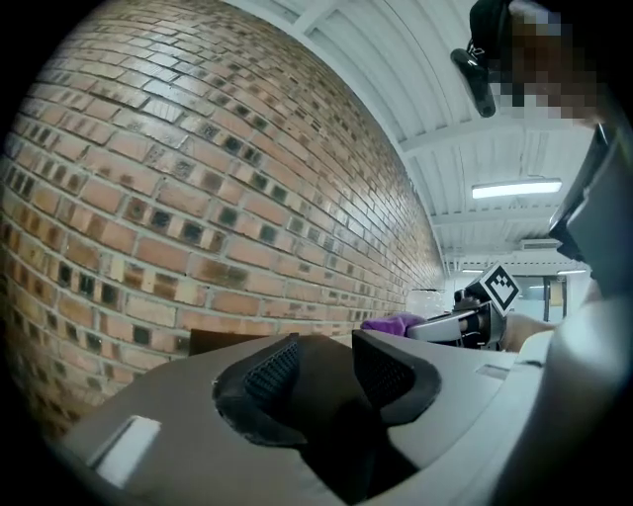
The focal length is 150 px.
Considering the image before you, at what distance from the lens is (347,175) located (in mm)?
602

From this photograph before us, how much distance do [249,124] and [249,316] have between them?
52.9 cm

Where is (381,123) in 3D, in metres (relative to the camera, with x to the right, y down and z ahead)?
(0.498, -1.078, 0.942)

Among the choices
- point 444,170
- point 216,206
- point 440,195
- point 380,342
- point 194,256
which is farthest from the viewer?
point 440,195

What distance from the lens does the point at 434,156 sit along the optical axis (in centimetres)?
136.9

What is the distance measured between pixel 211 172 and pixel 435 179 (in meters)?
2.504

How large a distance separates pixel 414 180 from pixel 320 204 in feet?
5.257

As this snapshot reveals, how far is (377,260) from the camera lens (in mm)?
755

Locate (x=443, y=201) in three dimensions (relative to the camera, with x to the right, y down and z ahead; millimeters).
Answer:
(2054, -883, 2004)

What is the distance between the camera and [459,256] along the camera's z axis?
2.994 metres

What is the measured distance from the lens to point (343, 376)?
0.243 metres

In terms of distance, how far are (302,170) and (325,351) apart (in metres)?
0.540

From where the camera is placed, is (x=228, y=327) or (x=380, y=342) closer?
(x=380, y=342)

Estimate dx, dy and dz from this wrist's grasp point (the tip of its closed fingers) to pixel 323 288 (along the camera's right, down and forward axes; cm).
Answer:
(0.3, 6.5, 39.2)

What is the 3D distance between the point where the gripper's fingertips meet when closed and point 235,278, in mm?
293

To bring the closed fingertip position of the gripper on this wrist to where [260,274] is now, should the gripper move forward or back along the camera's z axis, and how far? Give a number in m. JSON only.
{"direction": "forward", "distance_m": 0.249}

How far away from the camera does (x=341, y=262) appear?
56.4 cm

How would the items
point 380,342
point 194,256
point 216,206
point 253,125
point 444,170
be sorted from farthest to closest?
point 444,170, point 253,125, point 216,206, point 194,256, point 380,342

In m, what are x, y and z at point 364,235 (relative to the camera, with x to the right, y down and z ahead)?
(0.203, -0.084, 0.673)

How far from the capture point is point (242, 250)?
33.0 cm

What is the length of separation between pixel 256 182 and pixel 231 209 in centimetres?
9.8

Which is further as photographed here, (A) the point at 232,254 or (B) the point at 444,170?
(B) the point at 444,170

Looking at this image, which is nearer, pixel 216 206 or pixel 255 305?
pixel 216 206

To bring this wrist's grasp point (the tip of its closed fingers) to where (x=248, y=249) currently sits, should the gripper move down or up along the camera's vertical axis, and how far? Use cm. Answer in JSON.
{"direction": "up", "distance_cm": 6.3}

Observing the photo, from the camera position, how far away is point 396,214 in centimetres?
96.0

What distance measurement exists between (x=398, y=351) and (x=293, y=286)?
1.255ft

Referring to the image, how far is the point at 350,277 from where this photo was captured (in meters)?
0.599
